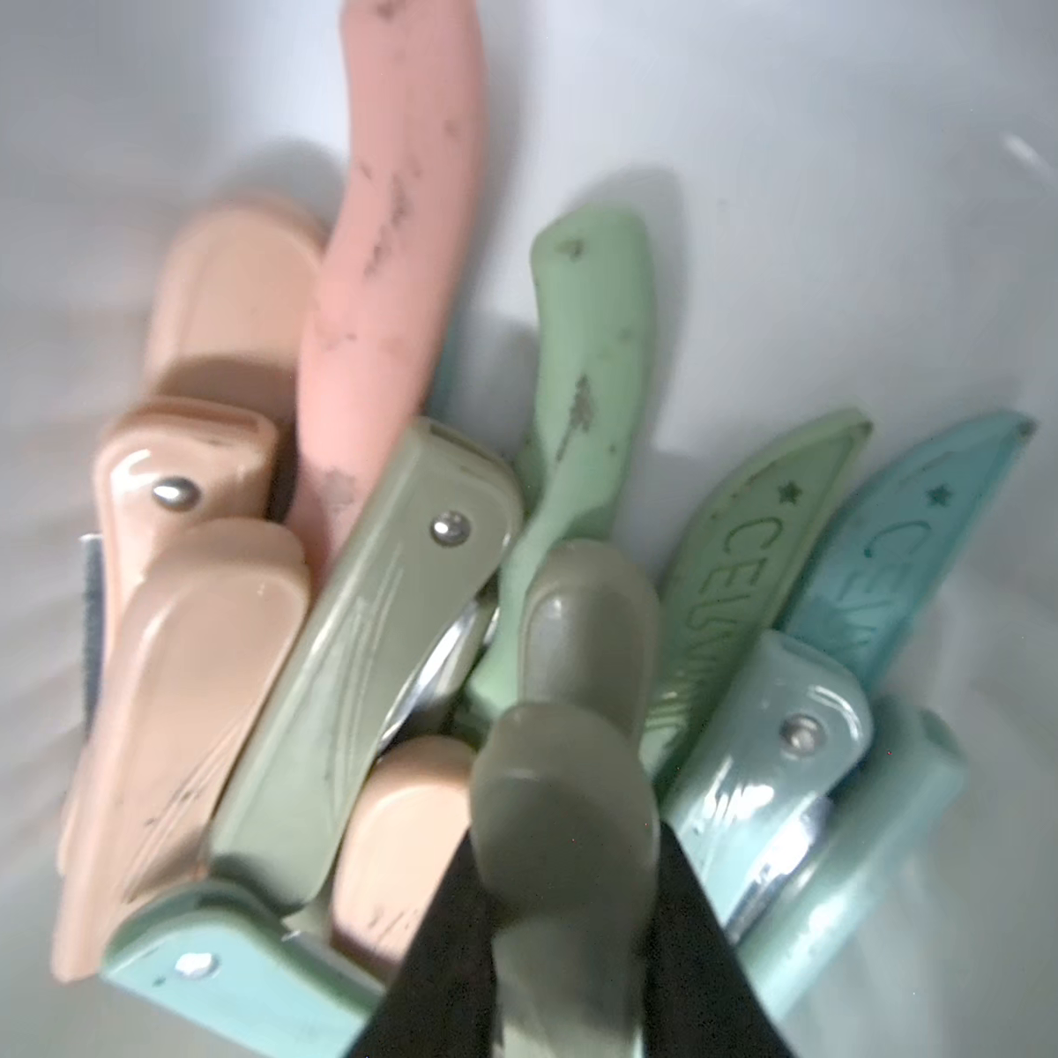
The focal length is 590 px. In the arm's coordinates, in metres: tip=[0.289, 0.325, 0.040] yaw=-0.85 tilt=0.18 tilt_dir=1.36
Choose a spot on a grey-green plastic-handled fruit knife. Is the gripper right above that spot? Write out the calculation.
Grey-green plastic-handled fruit knife: at (576, 715)
Going straight down, the gripper lands at: (581, 857)
Offset right in the picture: about -0.001 m
Offset up in the picture: about 0.029 m
Picture right, in the arm's axes = (cos(yaw), sin(yaw)) = (cos(-0.85), sin(-0.85)) = (0.660, -0.751)
Picture up, in the arm's axes = (-sin(yaw), cos(yaw)) = (0.751, 0.660)
Move = offset right * picture right + offset up * picture up = -0.001 * (0.660, -0.751) + 0.029 * (0.751, 0.660) = (0.021, 0.020) m
New position = tip + move = (0.289, 0.325) + (0.021, 0.020) = (0.310, 0.345) m
Length of the move = sqrt(0.021^2 + 0.020^2) = 0.029 m
Lined up (within 0.02 m)? 0.029 >= 0.02, so no
